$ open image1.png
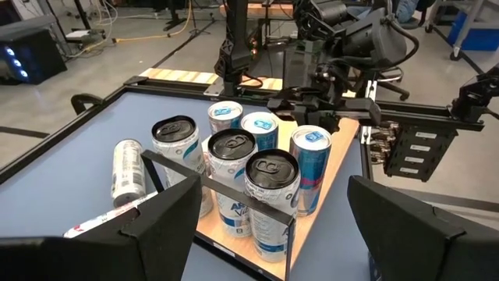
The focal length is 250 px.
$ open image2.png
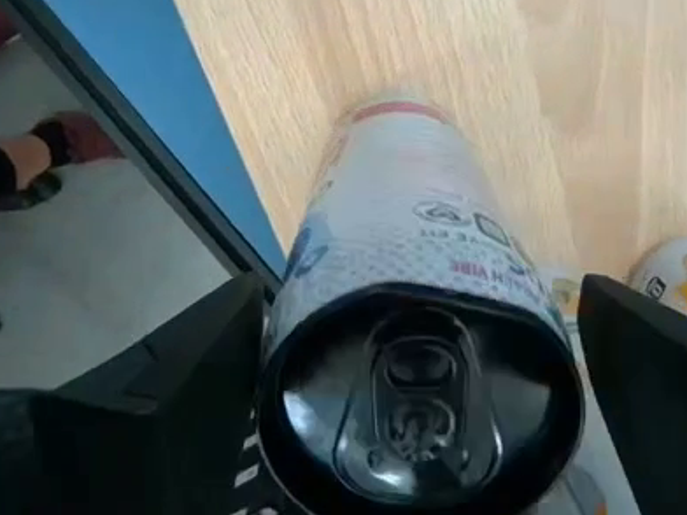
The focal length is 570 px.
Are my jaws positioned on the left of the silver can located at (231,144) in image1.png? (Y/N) N
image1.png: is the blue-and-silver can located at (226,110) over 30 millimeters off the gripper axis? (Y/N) Y
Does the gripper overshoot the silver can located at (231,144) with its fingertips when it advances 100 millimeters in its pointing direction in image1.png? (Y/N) N
